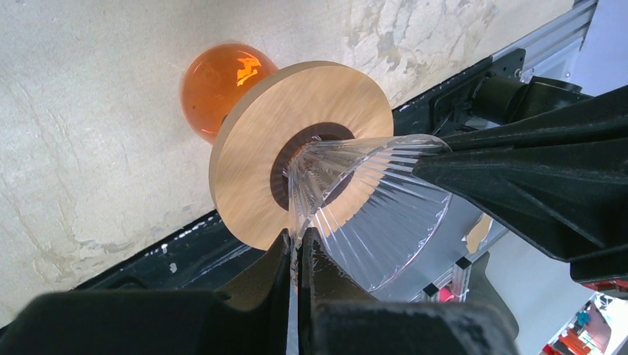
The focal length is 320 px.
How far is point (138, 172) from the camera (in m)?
0.27
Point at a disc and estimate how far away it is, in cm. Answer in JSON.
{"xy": [317, 99], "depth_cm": 16.3}
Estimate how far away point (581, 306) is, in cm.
220.2
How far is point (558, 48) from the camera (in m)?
0.56
